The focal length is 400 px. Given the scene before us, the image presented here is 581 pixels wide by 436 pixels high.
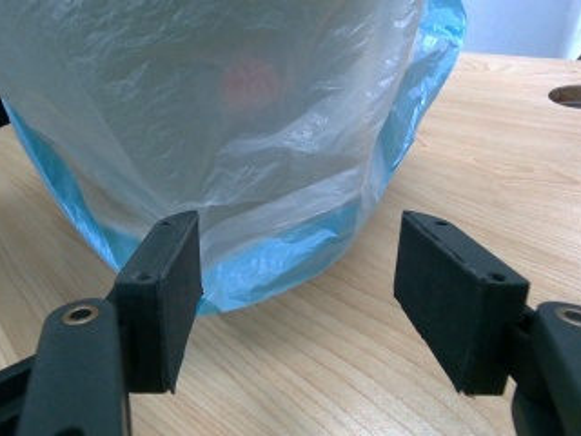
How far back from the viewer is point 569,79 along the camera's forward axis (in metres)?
0.37

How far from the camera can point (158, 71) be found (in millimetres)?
131

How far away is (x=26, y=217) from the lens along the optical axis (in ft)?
1.00

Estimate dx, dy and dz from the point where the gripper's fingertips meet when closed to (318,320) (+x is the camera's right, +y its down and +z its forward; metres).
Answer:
(0.012, 0.044, 0.083)

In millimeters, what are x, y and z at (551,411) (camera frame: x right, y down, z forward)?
(41, 31, 65)

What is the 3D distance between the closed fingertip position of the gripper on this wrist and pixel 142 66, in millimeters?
78

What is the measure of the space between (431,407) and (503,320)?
101mm

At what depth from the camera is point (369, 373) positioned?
0.17 meters

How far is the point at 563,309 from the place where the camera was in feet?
0.23

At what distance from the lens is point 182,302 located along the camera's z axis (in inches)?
3.30

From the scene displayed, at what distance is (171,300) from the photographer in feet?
0.25

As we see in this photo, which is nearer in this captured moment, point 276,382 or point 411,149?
point 276,382

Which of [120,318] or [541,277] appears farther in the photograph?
[541,277]

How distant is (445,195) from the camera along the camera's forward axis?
0.26 metres

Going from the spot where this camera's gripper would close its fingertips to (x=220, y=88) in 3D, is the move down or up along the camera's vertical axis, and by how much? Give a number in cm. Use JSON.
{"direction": "up", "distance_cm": 5.3}

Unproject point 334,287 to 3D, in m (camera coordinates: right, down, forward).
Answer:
(0.023, 0.037, 0.211)

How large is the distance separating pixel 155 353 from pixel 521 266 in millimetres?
197

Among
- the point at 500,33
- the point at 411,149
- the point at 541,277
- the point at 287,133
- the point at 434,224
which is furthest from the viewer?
the point at 500,33

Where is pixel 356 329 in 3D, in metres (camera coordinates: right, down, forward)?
(0.031, 0.053, 0.189)

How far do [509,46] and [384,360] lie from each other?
1785mm

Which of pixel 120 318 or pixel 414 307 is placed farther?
pixel 414 307

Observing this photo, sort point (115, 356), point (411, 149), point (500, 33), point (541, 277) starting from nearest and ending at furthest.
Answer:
point (115, 356), point (541, 277), point (411, 149), point (500, 33)

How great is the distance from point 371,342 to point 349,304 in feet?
0.08

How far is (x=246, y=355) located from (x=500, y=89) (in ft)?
1.10

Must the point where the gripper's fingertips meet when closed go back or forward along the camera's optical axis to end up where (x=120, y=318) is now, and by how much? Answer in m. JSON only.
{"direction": "back", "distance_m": 0.043}

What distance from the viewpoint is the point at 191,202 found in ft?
0.54

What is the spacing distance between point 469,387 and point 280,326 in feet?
0.41
